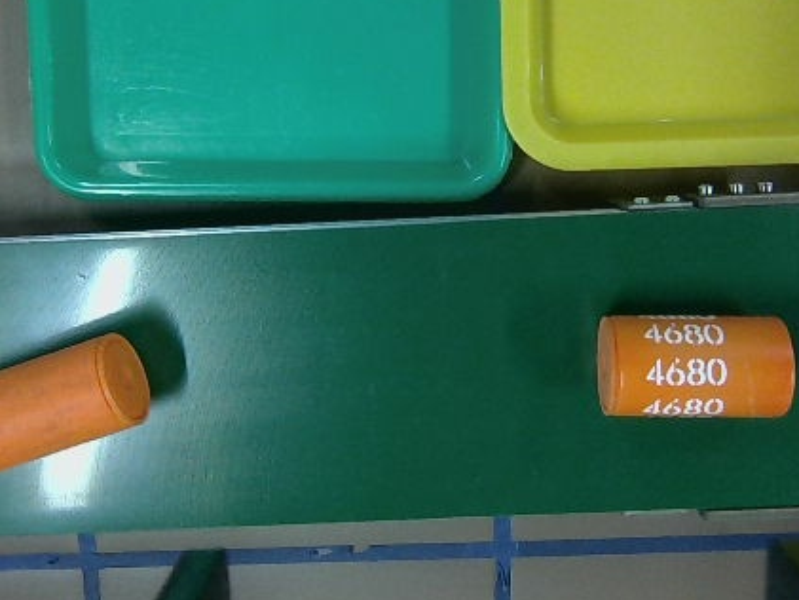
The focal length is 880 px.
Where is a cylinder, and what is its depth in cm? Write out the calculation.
Location: (78, 393)
Edges: (31, 361), (61, 449)
Apparent span = sqrt((61 - 31)^2 + (449 - 361)^2) = 93 px
True span ≈ 4.4 cm
Distance = focal length * true span / apparent span = 880 * 4.4 / 93 = 41.6 cm
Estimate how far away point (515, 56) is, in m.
0.454
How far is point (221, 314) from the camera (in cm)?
43.3
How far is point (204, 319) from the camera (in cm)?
43.4
